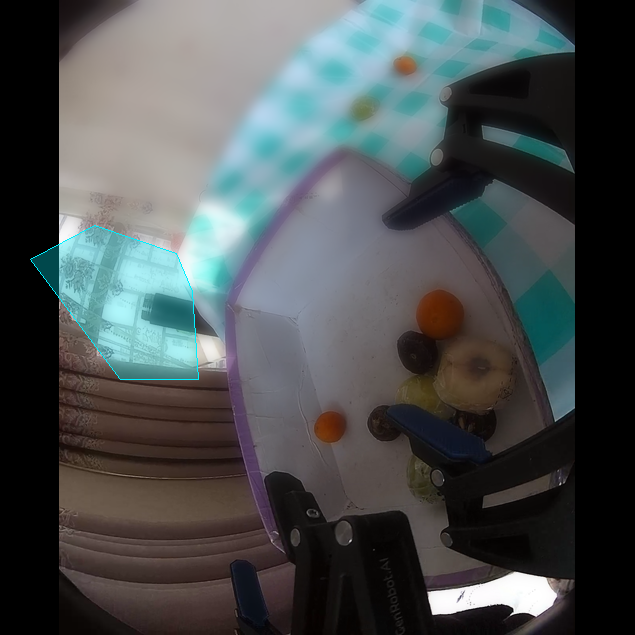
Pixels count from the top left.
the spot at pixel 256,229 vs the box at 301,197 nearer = box at 301,197
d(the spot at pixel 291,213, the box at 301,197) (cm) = 2
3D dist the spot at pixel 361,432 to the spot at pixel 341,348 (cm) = 11
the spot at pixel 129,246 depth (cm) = 83
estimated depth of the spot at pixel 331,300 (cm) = 32
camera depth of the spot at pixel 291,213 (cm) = 24
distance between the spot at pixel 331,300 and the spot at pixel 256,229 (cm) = 16
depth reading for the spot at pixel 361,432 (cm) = 25
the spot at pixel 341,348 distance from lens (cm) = 30
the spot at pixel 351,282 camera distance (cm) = 30
